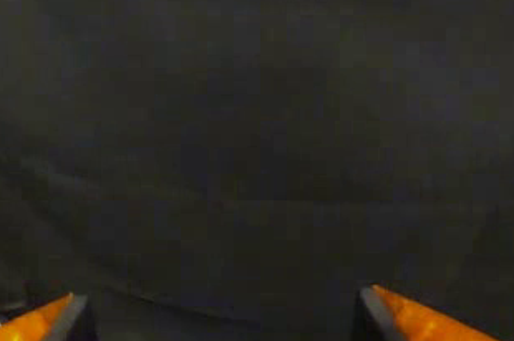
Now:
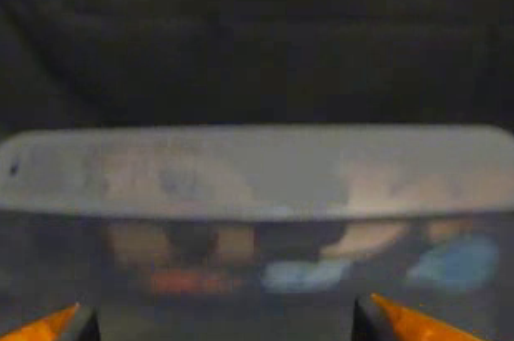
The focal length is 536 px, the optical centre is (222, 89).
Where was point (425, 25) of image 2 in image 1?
[426, 202]
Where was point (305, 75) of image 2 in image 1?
[297, 242]
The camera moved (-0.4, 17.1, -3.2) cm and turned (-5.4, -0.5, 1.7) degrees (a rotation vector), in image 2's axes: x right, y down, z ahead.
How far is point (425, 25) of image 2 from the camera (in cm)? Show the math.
In image 1: (426, 202)
Lens distortion: too large to triangulate
Estimated depth ~ 59.2 cm
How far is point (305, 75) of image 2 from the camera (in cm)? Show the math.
In image 1: (297, 242)
Lens distortion: too large to triangulate
Estimated depth ~ 66.7 cm
